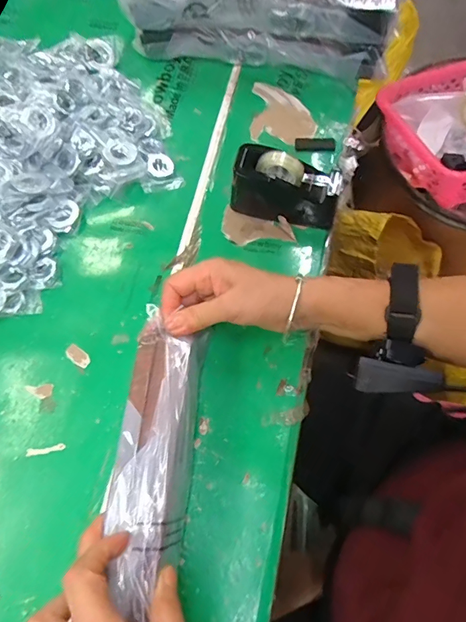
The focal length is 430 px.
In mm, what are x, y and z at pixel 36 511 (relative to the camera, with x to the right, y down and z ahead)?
(-175, 178, 388)

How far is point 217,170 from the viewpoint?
1.652 feet

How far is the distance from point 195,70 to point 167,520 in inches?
20.44

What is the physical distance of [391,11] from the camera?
458 mm

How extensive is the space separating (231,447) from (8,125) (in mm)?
411

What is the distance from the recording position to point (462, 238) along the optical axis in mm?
725

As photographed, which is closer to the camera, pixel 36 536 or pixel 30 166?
pixel 36 536

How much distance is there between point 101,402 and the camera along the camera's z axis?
41.8cm

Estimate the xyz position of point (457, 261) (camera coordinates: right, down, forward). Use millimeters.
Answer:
(414, -90, 771)

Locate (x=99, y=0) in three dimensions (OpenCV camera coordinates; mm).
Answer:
(-182, -427, 613)

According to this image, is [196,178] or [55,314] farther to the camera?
[196,178]

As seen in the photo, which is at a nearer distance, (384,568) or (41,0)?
(384,568)

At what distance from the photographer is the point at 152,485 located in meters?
0.320

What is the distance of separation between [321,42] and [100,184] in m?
0.310

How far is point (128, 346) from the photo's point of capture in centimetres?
43.7

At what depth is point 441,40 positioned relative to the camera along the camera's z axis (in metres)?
1.408

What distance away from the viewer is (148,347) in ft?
1.227

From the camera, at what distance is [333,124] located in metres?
0.515

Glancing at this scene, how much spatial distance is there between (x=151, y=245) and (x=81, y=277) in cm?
8.0

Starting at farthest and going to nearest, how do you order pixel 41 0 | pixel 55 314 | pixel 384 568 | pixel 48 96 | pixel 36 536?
1. pixel 41 0
2. pixel 48 96
3. pixel 55 314
4. pixel 36 536
5. pixel 384 568

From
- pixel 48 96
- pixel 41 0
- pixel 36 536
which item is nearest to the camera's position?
pixel 36 536

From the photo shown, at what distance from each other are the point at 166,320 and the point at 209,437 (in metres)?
0.117

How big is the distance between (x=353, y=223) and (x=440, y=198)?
0.137 m
